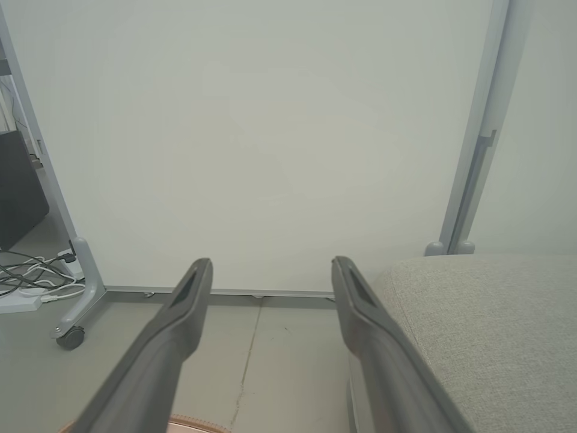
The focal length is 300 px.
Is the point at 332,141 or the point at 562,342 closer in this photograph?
the point at 562,342

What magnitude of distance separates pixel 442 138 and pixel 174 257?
0.707 meters

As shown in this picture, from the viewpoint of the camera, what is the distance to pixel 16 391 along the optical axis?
1.920 ft

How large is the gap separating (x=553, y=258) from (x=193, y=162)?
687mm

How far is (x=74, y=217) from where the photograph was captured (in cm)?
74.5

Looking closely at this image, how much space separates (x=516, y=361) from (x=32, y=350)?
3.322 ft

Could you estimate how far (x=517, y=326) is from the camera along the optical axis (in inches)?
12.19

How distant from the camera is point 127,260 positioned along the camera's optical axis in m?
0.796

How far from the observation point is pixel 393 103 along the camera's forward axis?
2.066ft

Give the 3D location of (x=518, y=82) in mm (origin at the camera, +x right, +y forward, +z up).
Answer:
(446, 608, 259)

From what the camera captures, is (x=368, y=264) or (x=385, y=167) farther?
(x=368, y=264)

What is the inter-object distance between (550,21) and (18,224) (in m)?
1.959

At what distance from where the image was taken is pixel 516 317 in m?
0.321

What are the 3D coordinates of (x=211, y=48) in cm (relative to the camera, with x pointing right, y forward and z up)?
(-15.2, 59.3, 32.9)

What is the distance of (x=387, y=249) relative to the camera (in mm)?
763

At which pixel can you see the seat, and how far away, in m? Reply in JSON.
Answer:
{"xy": [520, 330], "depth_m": 0.303}

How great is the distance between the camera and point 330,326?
80.4 centimetres

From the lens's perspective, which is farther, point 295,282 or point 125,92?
point 295,282
